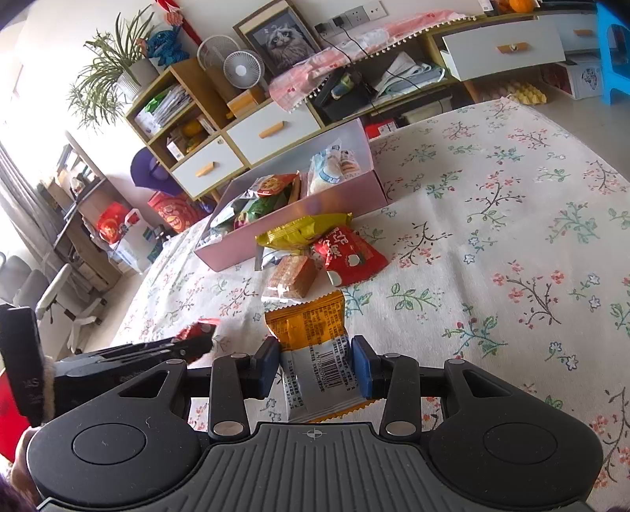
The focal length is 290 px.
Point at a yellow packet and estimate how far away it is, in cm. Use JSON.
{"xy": [298, 233], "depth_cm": 25.7}
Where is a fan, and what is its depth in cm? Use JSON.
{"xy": [243, 68], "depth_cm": 99.6}
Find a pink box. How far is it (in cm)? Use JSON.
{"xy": [357, 196], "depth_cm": 29.8}
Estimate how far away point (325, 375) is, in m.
0.12
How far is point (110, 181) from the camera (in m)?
1.67
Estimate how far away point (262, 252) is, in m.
0.34
